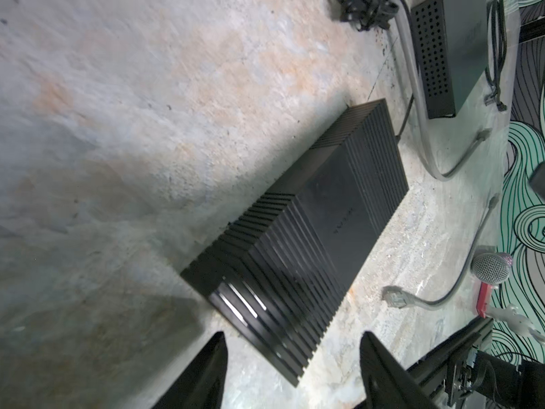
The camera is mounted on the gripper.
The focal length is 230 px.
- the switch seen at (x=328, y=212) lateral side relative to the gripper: Right.
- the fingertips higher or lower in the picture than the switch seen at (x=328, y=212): Lower.
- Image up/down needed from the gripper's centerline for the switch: Up.
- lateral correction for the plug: 94 millimetres right.
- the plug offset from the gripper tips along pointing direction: 87 millimetres.
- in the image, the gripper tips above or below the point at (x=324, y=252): Below.
